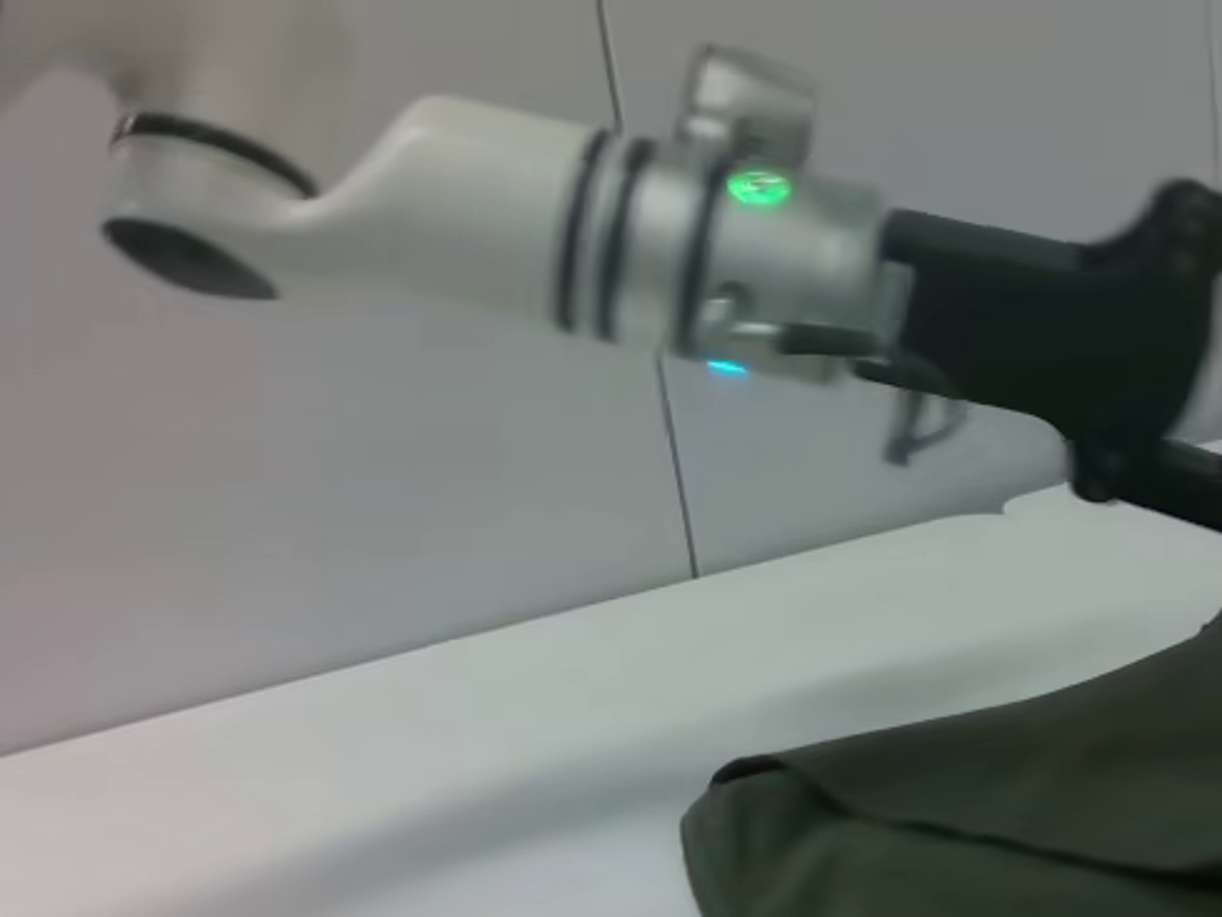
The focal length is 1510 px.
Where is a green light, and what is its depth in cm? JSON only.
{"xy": [760, 188], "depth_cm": 45.0}
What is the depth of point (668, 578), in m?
0.848
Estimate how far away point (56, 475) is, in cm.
70.5
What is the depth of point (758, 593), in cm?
80.0
